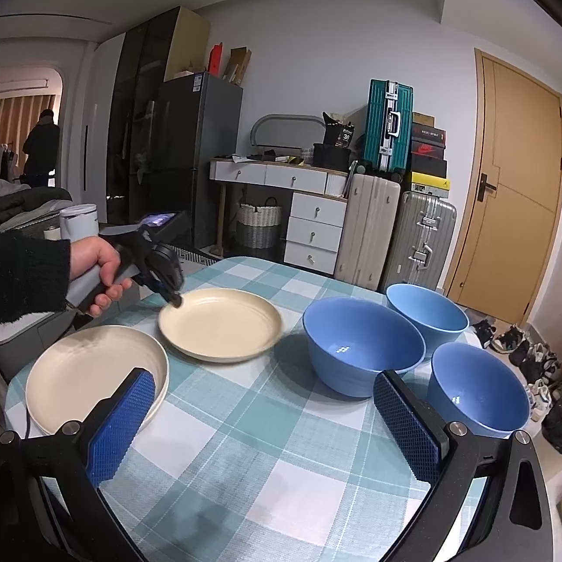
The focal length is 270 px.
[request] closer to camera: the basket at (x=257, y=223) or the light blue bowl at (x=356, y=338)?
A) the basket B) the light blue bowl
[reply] B)
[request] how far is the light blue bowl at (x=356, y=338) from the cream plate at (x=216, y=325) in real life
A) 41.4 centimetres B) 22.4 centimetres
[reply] B)
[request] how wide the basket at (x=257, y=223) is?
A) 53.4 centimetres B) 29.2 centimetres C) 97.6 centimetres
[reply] B)
